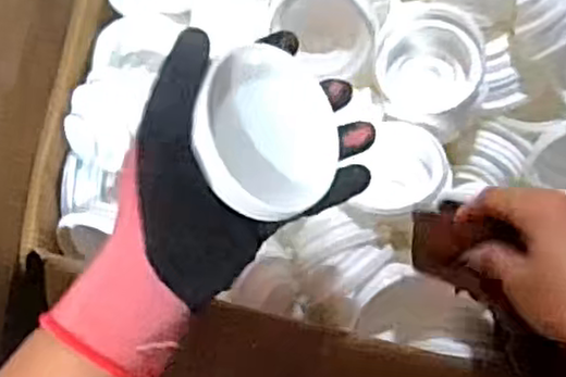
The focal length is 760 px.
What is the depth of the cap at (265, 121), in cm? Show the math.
Endpoints: (265, 42), (266, 224)
Real span: about 9.3 cm
Apparent span = sqrt((266 - 265)^2 + (224 - 42)^2) = 182 px
Distance = focal length * real span / apparent span = 760 * 9.3 / 182 = 38.8 cm
